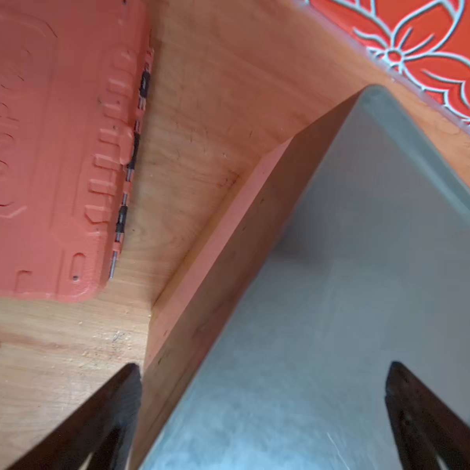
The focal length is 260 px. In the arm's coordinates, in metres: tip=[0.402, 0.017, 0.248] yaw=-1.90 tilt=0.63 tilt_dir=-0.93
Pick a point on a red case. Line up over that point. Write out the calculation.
Red case: pixel (14, 98)
Spot straight below the gripper: (246, 356)
Offset right in the picture ≈ -0.138 m
Offset up in the picture ≈ 0.150 m
Picture right, in the arm's axes = (cos(yaw), sin(yaw)) = (cos(-1.90), sin(-1.90)) = (-0.323, -0.946)
Picture up, in the arm's axes = (-sin(yaw), cos(yaw)) = (0.946, -0.323)
Move = offset right × picture right + offset up × picture up = -0.138 × (-0.323, -0.946) + 0.150 × (0.946, -0.323) = (0.186, 0.082) m
Goal = tip + move = (0.402, 0.017) + (0.186, 0.082) = (0.588, 0.099) m
Length of the move = √(0.186² + 0.082²) = 0.203 m
Lined up before the move (within 0.02 m)? 0.203 ≥ 0.02, so no
